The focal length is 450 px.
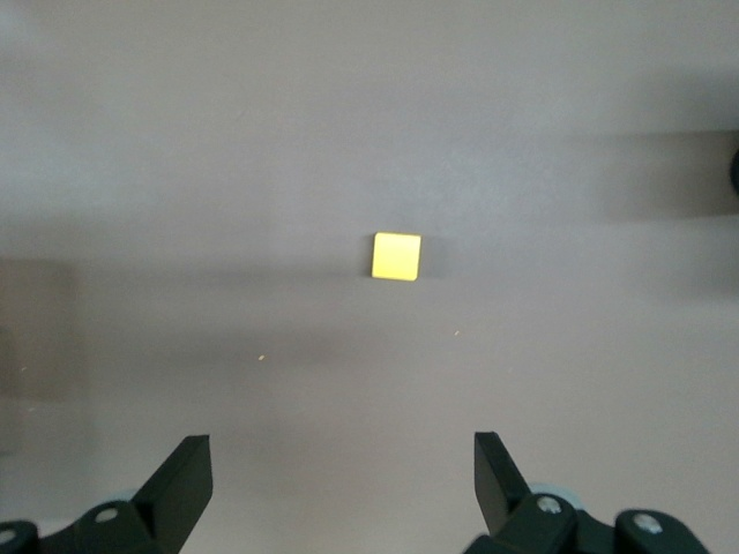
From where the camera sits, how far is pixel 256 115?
0.529 meters

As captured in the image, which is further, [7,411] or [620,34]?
[7,411]

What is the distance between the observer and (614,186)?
526 millimetres

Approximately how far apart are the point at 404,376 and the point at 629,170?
0.366 m

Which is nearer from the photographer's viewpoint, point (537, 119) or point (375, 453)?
point (537, 119)

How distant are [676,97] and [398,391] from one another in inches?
18.82

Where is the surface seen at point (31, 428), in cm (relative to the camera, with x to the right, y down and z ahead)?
(-44.9, 19.8, 58.4)

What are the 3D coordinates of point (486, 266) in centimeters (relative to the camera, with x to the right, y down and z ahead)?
(13.9, -1.6, 54.2)

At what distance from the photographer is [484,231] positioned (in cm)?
53.7

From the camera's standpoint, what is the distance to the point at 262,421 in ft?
1.882

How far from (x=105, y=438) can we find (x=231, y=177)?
0.381 meters

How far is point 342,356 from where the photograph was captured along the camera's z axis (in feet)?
1.839

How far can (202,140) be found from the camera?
534mm

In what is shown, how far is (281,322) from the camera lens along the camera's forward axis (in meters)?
0.558

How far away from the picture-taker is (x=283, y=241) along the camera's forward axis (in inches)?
21.50

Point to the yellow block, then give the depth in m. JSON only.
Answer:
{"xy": [396, 255], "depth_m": 0.500}

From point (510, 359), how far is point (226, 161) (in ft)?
1.391
